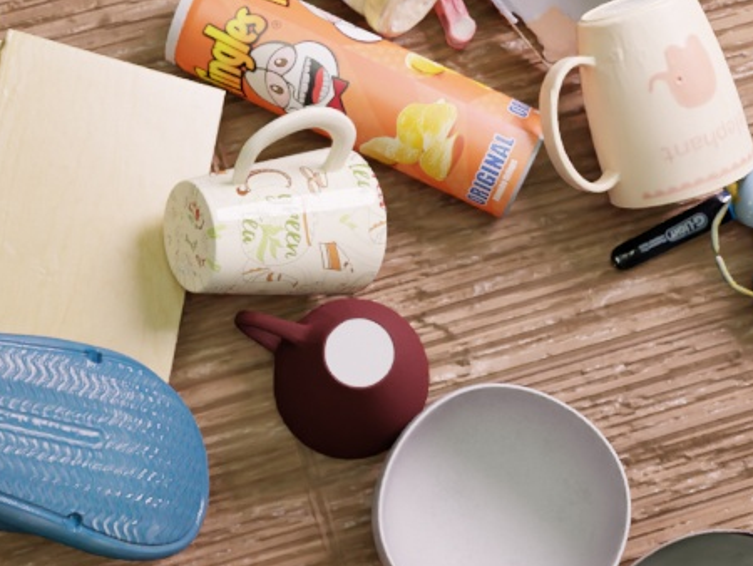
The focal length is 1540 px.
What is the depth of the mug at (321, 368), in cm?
81.8
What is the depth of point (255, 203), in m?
0.76
